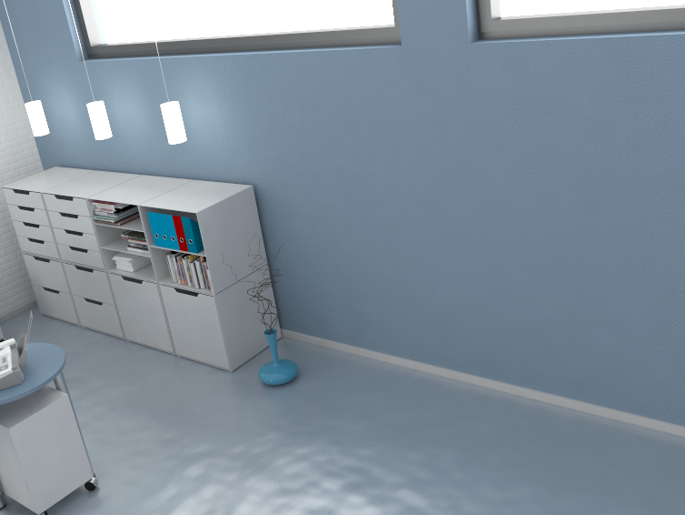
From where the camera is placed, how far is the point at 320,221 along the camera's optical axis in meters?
5.13

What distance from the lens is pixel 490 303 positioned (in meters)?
4.58

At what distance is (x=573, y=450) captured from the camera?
4.17 metres

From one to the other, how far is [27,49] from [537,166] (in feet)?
14.2

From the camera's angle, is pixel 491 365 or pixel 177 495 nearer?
pixel 177 495

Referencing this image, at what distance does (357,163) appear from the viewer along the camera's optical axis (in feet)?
15.6

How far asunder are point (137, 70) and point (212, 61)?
771 millimetres

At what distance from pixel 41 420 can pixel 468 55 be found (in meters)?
2.85

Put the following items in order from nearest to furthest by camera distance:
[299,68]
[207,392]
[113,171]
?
[299,68] < [207,392] < [113,171]

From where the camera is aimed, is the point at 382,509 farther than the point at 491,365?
No

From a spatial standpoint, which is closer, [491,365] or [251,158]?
[491,365]

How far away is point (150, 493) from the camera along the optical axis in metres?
4.30

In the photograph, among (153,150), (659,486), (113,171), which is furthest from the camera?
(113,171)

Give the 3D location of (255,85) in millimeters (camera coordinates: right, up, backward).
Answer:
(-542, 1069, -5003)

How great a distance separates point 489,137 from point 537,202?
0.41m

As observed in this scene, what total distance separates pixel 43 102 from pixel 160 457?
11.1ft

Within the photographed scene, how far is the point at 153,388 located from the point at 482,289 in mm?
2293

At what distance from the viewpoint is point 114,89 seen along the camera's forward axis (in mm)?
5860

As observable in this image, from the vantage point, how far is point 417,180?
14.9 ft

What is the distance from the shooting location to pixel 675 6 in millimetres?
3535

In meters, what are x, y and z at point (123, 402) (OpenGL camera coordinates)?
(-1.44, -0.95, -5.22)

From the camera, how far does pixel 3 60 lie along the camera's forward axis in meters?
6.47

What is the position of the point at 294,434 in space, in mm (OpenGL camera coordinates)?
(-275, -1015, -4628)
